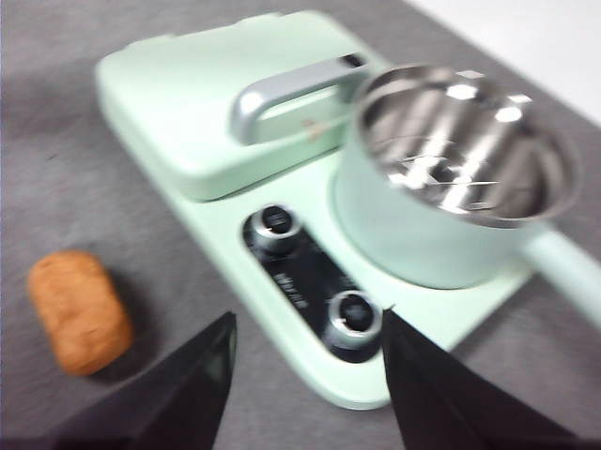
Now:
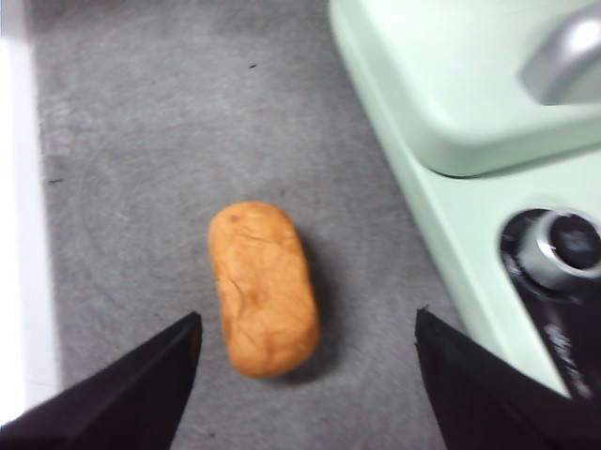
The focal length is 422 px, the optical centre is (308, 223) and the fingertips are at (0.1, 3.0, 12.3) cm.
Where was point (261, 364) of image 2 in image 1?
[84, 357]
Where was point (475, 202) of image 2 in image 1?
[224, 214]
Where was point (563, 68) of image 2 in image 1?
[245, 122]
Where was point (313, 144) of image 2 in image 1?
[111, 206]
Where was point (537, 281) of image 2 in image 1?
[266, 250]
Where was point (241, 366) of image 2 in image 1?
[67, 363]
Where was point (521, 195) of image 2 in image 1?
[252, 204]
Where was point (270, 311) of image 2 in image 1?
[83, 318]
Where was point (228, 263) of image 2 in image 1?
[44, 294]
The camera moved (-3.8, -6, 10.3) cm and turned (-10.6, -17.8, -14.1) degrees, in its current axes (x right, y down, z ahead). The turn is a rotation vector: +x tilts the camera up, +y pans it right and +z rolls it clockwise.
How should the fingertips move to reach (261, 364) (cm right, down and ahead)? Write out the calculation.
In image 1: (84, 357)
Lens distortion: small
Corrected for the turn = (84, 357) rotated by (10.6, 17.8, 14.1) degrees = (223, 230)
Parallax in y = 230 − 364 = -134 px
Pixels from centre = 230 − 223 = 7 px
Depth = (focal length × move down − pixels from centre × move ahead) ÷ parallax = (422 × (-6) − 7 × 10.3) ÷ (-134) = (-2532 − 72.1) ÷ (-134) = -2604.1 ÷ (-134) = 19.4 cm
Right of the camera = (x − centre x) × depth ÷ focal length = (261 − 308) × 19.4 ÷ 422 = -2.2 cm
Down from the camera = (y − centre y) × depth ÷ focal length = (364 − 223) × 19.4 ÷ 422 = 6.5 cm
Offset = (right, down, depth) − fingertips = (-2.2, 6.5, 19.4) − (0.1, 3.0, 12.3) = (-2.3, 3.5, 7.1) cm
Between the fingers? no
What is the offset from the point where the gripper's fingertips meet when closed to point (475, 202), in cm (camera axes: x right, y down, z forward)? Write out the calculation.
In image 1: (224, 214)
Lens distortion: small
Corrected for the turn = (224, 214) rotated by (10.6, 17.8, 14.1) degrees = (370, 131)
Parallax in x = 370 − 475 = -105 px
Pixels from centre = 370 − 308 = 62 px
Depth = (focal length × move right − pixels from centre × move ahead) ÷ parallax = (422 × (-3.8) − 62 × 10.3) ÷ (-105) = (-1603.6 − 638.6) ÷ (-105) = -2242.2 ÷ (-105) = 21.4 cm
Right of the camera = (x − centre x) × depth ÷ focal length = (475 − 308) × 21.4 ÷ 422 = 8.5 cm
Down from the camera = (y − centre y) × depth ÷ focal length = (202 − 223) × 21.4 ÷ 422 = -1.1 cm
Offset = (right, down, depth) − fingertips = (8.5, -1.1, 21.4) − (0.1, 3.0, 12.3) = (8.4, -4.1, 9.1) cm
Between the fingers? no
